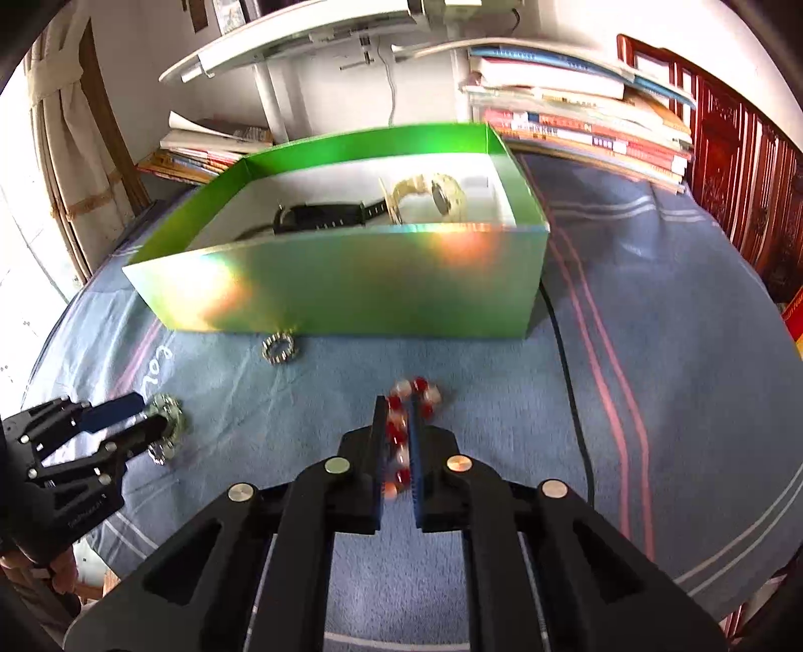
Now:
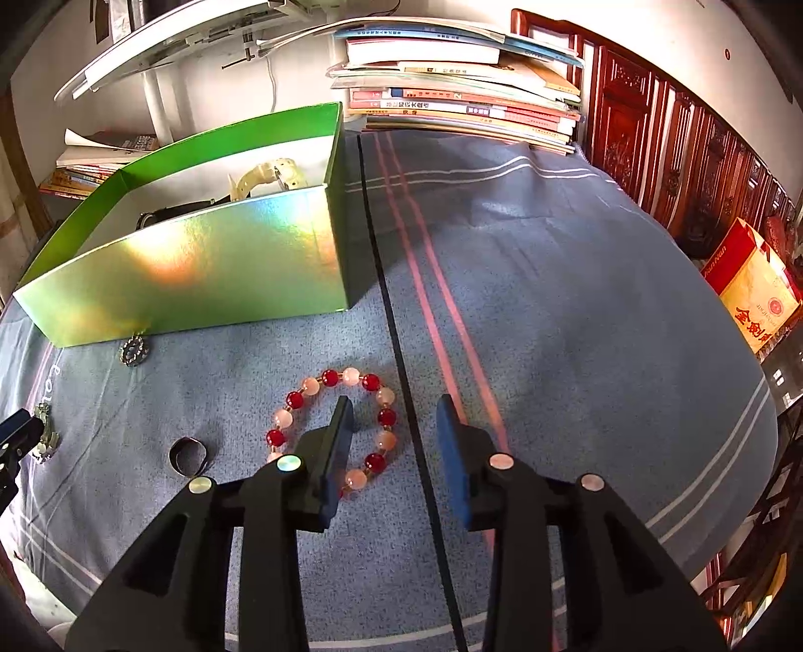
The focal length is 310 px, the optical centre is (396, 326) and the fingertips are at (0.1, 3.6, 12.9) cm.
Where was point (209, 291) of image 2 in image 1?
[377, 304]
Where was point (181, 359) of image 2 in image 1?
[343, 367]
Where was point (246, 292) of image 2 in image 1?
[420, 310]
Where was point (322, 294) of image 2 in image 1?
[506, 323]
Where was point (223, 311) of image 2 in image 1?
[390, 323]
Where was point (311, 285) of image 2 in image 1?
[496, 314]
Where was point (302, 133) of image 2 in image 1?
[448, 148]
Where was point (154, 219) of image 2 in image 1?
[294, 216]
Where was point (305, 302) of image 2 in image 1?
[485, 327]
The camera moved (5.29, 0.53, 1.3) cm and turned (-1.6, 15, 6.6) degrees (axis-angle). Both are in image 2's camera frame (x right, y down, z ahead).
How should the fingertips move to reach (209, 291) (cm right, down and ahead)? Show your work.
Match in image 1: (377, 304)
Lens distortion: too large to triangulate
Estimated depth ≈ 13.5 cm
Right of the camera ≈ -9.4 cm
Down from the camera ≈ -1.8 cm
From the fingertips = (right, down, depth) - fingertips = (-9.4, -1.8, 13.5) - (0.1, 3.6, 12.9) = (-9.5, -5.4, 0.6) cm
Is that point where the fingertips would close? no
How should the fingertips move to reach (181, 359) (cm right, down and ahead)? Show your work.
Match in image 1: (343, 367)
Lens distortion: too large to triangulate
Estimated depth ≈ 14.5 cm
Right of the camera ≈ -12.3 cm
Down from the camera ≈ 1.9 cm
From the fingertips = (right, down, depth) - fingertips = (-12.3, 1.9, 14.5) - (0.1, 3.6, 12.9) = (-12.4, -1.7, 1.6) cm
Is that point where the fingertips would close? no
